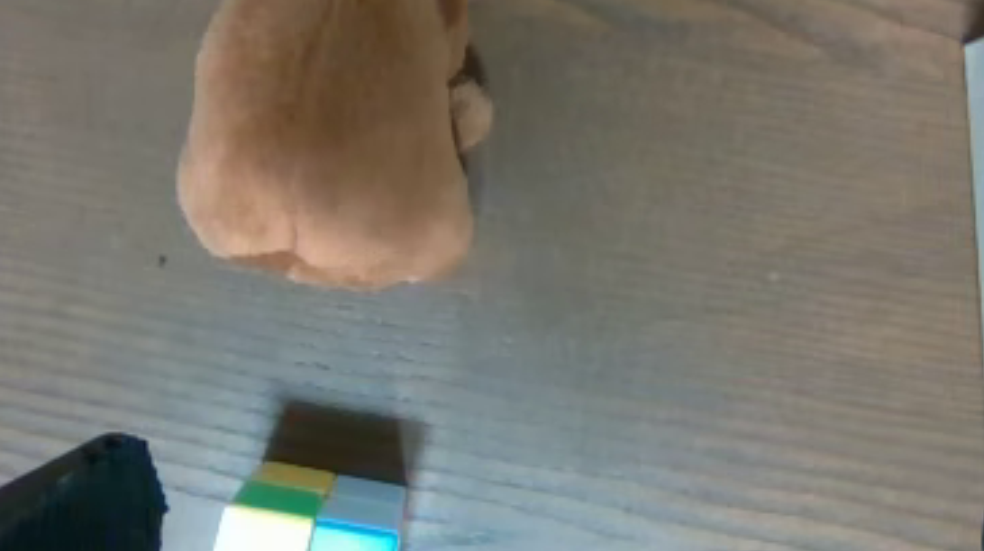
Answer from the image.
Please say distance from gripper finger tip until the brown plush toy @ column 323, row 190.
5.9 inches
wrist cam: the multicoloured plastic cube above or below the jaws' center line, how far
down by 5.2 inches
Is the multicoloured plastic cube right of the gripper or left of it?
left
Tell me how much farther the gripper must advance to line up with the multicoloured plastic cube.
4.4 inches
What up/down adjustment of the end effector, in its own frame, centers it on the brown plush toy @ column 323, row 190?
down by 1.3 inches
